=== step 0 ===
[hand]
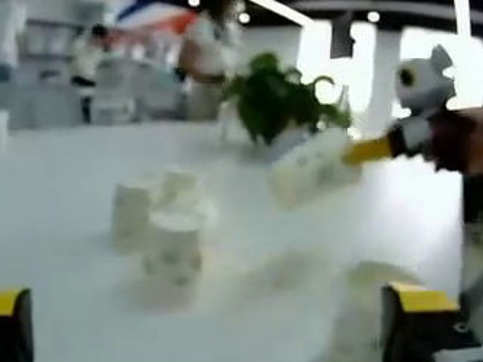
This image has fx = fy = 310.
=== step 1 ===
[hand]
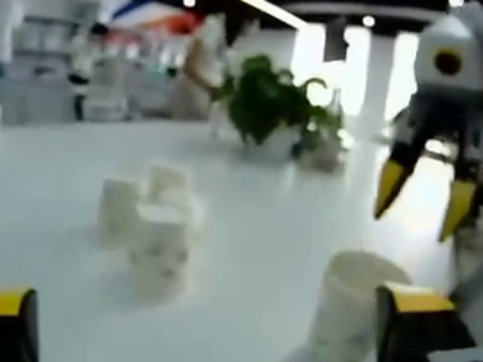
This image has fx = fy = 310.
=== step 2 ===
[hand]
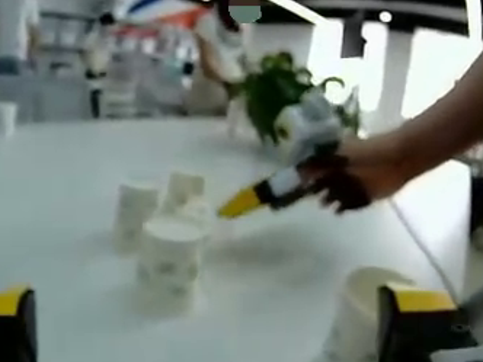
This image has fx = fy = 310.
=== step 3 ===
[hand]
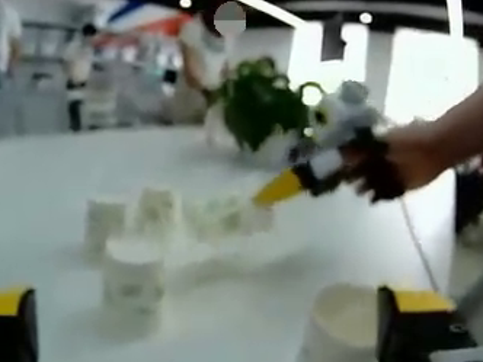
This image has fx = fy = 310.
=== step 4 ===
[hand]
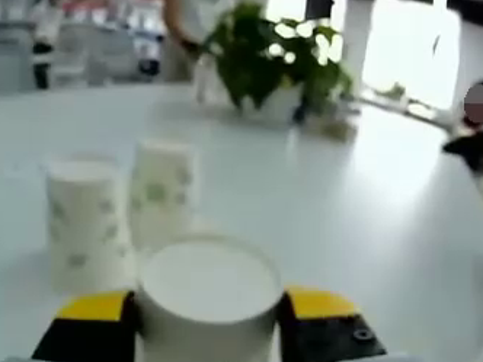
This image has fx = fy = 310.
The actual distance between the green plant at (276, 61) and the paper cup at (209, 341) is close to 0.647 m.
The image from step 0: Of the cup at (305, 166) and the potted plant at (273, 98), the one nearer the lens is the cup.
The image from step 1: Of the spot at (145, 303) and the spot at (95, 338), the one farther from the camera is the spot at (145, 303).
